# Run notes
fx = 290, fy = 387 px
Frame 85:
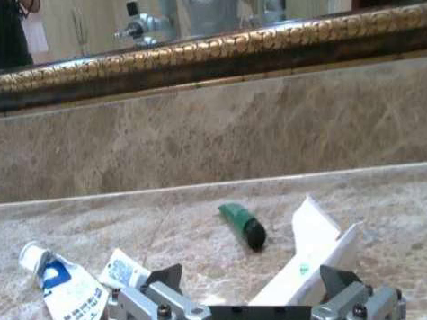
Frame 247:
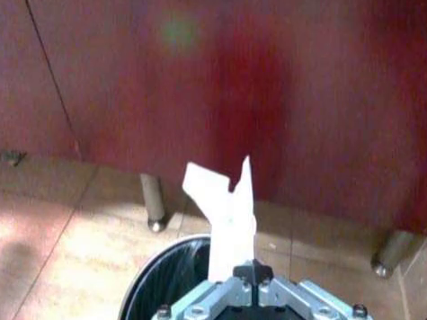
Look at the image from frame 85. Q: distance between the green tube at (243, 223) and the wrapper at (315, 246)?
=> 3.6 inches.
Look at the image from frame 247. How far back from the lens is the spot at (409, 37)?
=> 14.8 inches.
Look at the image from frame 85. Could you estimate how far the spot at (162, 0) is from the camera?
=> 53.8 inches.
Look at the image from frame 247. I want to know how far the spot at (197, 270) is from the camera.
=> 19.5 inches.
